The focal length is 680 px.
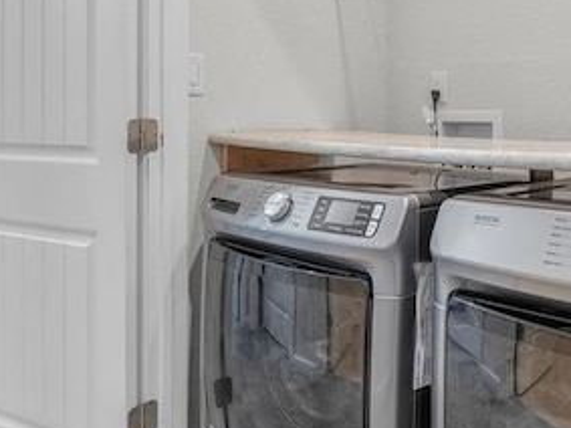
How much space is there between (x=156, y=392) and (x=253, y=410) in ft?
1.20

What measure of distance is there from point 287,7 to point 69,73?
0.70m

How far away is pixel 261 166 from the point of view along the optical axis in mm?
1972

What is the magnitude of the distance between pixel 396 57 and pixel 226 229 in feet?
3.86

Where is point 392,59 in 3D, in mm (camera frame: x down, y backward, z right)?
(-569, -2487, 399)

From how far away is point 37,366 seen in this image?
6.52 ft

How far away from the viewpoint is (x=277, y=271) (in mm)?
1495

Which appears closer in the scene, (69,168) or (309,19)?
(69,168)

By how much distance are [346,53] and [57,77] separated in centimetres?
96

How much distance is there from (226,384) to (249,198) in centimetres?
45

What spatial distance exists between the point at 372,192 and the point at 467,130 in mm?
1021

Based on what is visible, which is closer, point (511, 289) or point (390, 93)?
point (511, 289)

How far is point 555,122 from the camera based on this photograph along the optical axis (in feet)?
6.52

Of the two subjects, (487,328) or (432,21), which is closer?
(487,328)

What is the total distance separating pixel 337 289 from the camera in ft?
4.49

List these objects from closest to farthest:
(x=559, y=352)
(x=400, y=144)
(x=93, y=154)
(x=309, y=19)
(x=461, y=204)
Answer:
1. (x=559, y=352)
2. (x=461, y=204)
3. (x=400, y=144)
4. (x=93, y=154)
5. (x=309, y=19)

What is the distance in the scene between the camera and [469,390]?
1.13 meters

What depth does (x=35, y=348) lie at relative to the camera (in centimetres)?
199

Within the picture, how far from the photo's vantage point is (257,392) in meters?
1.57

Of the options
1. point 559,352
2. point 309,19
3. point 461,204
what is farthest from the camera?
point 309,19

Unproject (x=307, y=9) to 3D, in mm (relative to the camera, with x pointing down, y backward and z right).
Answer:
(-664, -2224, 79)

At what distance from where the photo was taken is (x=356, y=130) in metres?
2.43

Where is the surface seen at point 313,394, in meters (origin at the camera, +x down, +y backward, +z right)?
(0.38, -1.43, 0.06)
